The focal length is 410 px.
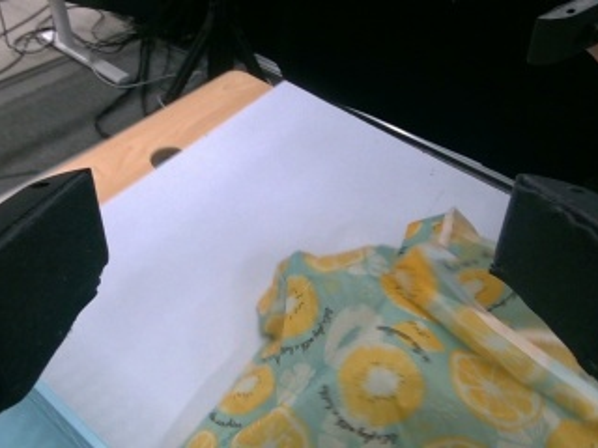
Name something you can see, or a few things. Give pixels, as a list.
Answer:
- cloth (382, 364)

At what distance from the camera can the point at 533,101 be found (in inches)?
44.93

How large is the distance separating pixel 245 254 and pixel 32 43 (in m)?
1.834

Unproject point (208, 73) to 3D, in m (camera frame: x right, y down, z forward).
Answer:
(-0.370, -0.611, 1.625)

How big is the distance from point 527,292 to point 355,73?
1.473m

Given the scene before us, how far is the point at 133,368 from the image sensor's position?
32.9 cm

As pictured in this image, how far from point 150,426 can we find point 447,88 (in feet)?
4.156

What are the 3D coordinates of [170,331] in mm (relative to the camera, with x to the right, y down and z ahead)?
(-115, 96, 356)

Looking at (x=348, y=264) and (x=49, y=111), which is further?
(x=49, y=111)

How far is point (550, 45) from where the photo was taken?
23.8 cm

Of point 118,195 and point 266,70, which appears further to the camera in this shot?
point 266,70

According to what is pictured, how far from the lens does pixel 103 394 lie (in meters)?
0.313

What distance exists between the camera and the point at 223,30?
1478 mm

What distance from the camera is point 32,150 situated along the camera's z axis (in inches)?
50.74

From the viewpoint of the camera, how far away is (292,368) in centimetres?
28.8

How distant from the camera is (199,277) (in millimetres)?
397

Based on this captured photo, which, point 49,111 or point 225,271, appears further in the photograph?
point 49,111

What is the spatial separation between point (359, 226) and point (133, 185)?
0.874 ft
